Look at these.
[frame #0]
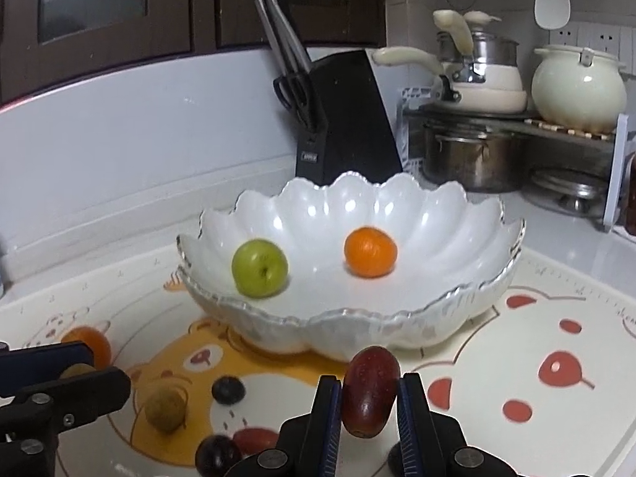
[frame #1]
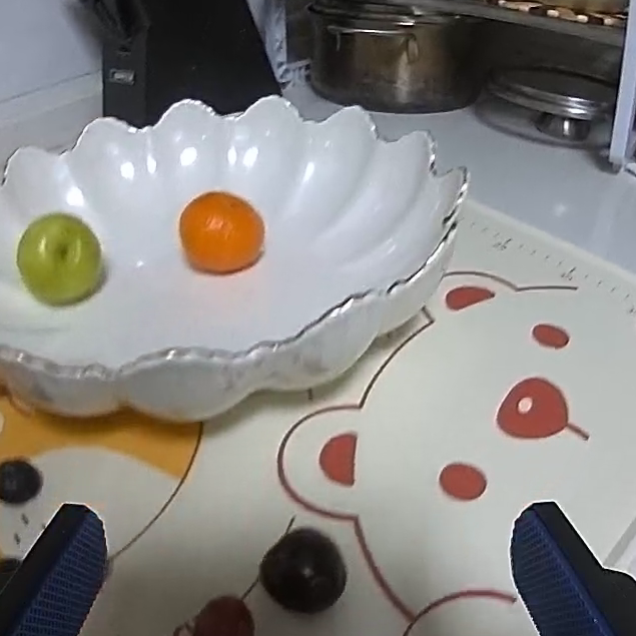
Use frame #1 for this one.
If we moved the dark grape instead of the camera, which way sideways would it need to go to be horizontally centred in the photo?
Right.
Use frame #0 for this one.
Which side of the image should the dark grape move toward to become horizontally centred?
Right.
